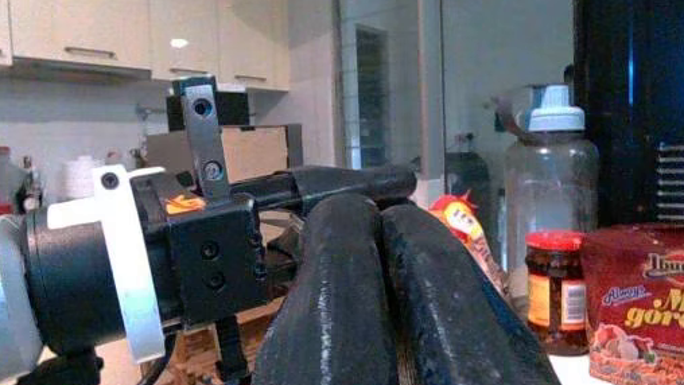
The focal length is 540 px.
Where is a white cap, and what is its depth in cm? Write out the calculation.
Pixel: (554, 116)
Endpoints: (536, 108), (579, 108)
Span in the image = 579 - 536 = 43 px
True span: about 4.2 cm
Distance from the camera = focal length * true span / span in the image = 540 * 4.2 / 43 = 52.7 cm
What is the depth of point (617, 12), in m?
0.58
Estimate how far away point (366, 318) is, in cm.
6.1
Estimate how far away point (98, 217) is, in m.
0.17
